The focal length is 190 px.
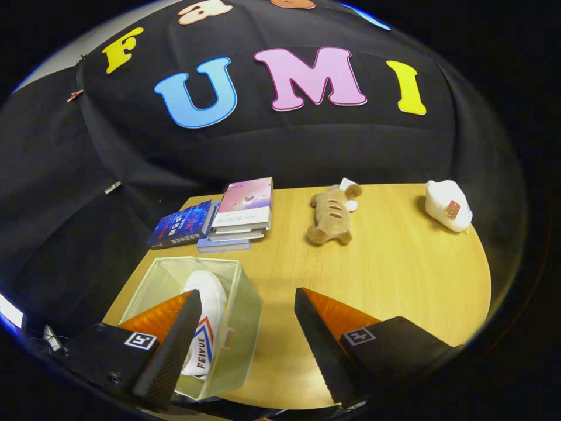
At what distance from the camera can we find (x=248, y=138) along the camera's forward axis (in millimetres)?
689

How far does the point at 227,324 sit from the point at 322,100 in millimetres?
748

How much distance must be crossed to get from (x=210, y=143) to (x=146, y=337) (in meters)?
0.79

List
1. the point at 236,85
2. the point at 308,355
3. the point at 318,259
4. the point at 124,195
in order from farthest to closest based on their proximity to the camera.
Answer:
the point at 124,195, the point at 236,85, the point at 318,259, the point at 308,355

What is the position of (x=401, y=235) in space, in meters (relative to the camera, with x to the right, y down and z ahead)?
(0.336, 0.073, 0.449)

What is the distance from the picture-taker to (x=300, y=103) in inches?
22.83

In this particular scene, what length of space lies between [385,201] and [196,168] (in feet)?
2.58

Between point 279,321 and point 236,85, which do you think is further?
point 236,85

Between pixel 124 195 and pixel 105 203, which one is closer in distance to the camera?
pixel 105 203

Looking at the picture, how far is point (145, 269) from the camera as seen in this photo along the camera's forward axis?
1.615 ft

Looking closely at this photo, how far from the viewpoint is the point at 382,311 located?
0.30 meters

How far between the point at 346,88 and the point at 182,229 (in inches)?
31.36

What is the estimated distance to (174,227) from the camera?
22.59 inches

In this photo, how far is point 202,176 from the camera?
82.5cm

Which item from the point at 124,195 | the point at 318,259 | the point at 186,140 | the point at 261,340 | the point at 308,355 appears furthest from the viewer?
the point at 124,195

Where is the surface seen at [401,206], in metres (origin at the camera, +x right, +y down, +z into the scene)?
(0.403, -0.019, 0.542)

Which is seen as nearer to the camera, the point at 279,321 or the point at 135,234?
the point at 279,321

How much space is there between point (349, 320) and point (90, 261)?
42.77 inches

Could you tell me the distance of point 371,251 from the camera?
0.43m

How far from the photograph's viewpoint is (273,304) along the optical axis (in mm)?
366

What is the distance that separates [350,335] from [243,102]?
749 millimetres

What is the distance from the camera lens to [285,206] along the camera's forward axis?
67.3 cm

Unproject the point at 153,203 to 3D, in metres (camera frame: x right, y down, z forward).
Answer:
(-0.717, -0.056, 0.921)
